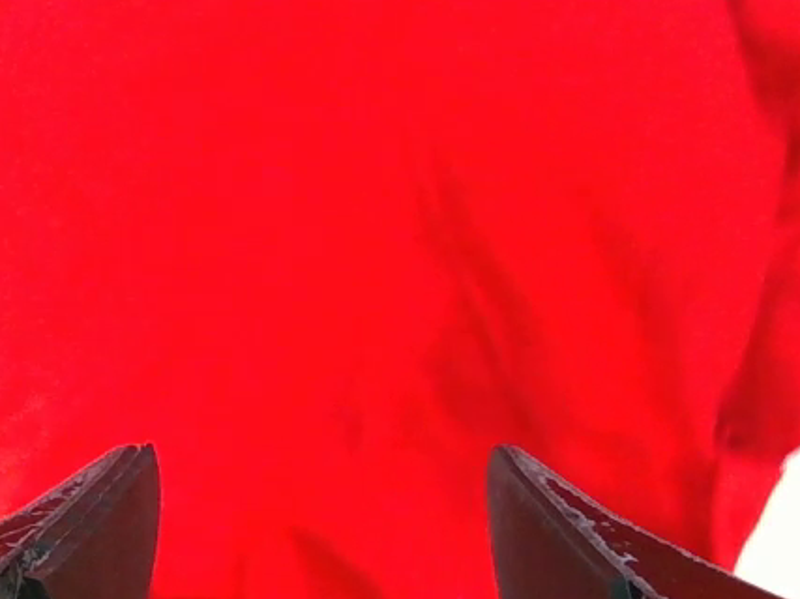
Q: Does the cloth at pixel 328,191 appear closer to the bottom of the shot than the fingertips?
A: No.
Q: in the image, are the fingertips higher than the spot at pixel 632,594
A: Yes.
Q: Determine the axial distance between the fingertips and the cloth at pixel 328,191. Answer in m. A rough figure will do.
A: Around 0.08 m to go.
